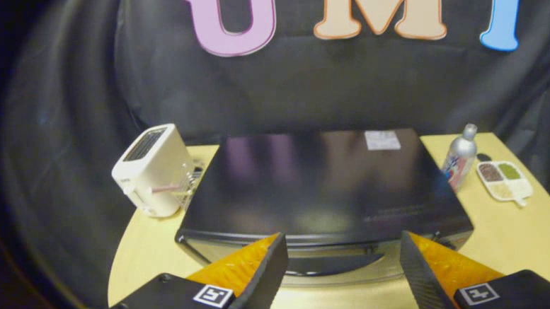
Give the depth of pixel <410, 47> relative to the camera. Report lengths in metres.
0.465
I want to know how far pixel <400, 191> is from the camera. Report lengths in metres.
0.219
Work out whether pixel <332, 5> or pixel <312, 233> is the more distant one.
pixel <332, 5>
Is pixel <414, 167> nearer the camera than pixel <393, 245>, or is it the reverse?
pixel <393, 245>
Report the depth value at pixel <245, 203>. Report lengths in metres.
0.252
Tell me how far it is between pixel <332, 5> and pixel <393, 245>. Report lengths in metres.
0.578
